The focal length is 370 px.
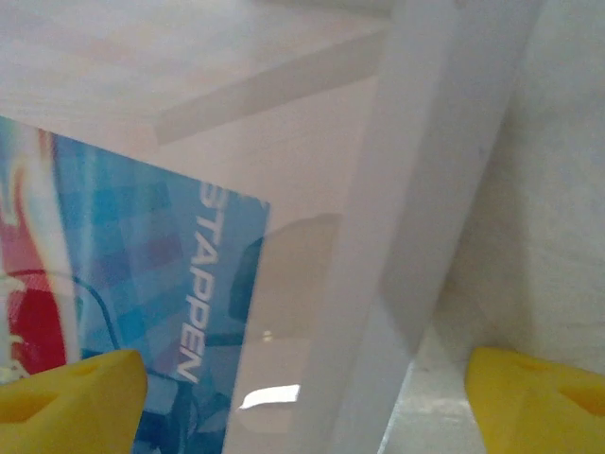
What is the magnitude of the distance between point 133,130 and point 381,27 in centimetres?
8.1

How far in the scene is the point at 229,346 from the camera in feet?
0.399

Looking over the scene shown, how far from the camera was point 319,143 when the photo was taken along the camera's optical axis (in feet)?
0.316

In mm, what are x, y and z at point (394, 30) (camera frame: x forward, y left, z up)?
(84, -22, 45)

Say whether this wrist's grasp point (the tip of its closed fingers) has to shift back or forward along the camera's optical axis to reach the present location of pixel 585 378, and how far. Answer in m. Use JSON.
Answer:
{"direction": "back", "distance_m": 0.021}

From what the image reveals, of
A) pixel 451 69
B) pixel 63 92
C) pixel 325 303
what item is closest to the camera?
pixel 451 69

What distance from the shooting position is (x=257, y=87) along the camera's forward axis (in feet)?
0.327

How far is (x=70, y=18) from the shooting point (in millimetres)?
120

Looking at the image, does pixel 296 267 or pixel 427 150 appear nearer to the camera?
pixel 427 150

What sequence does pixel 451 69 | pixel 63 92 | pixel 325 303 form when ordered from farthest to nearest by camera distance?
pixel 63 92 > pixel 325 303 > pixel 451 69

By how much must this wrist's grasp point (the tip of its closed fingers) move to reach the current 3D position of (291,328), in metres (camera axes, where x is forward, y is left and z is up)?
(0.018, 0.003, 0.005)

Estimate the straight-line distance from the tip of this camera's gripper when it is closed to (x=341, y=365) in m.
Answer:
0.019

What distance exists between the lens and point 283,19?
0.093 m

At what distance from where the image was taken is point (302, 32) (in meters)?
0.092

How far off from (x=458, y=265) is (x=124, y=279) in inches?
4.35

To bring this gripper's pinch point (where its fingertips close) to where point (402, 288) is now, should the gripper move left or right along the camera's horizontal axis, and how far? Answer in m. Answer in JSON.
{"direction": "right", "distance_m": 0.025}

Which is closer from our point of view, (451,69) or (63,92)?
(451,69)

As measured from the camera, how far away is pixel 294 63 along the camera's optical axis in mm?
94

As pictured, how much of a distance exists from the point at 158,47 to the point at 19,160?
0.079 m

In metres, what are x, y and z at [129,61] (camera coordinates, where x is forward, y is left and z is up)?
(0.115, 0.053, 0.052)

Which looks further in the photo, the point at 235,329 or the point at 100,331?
the point at 100,331

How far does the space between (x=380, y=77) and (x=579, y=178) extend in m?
0.048

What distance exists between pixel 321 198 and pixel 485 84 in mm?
46

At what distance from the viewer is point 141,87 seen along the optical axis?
0.376ft

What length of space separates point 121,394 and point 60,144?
3.77 inches

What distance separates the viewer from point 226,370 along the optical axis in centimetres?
12.4

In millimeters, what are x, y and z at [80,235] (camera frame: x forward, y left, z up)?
(137, 81, -2)
